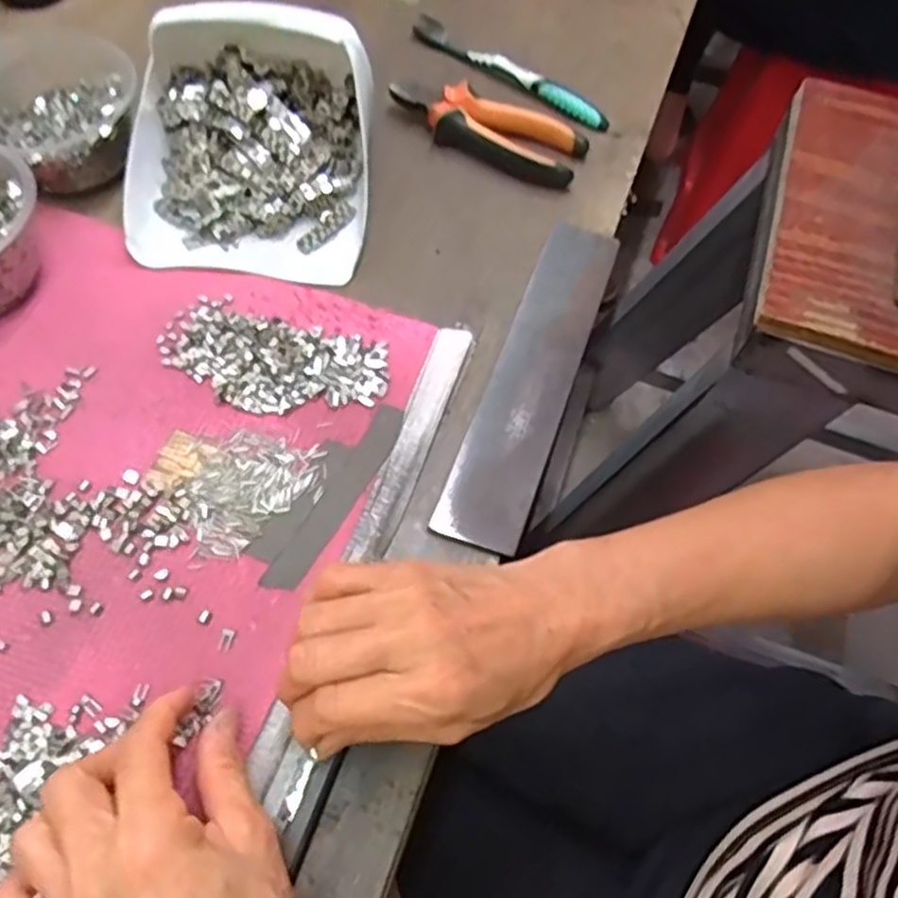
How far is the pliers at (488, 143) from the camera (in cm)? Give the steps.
Edge pixels: (391, 83), (579, 158)
Real size parallel to the image plane ≈ 15.1 cm
Apparent size = √((579 - 391)² + (158 - 83)²) = 202 px
Focal length ≈ 740 px
Distance = focal length × real size / apparent size = 740 × 15.1 / 202 = 55.3 cm
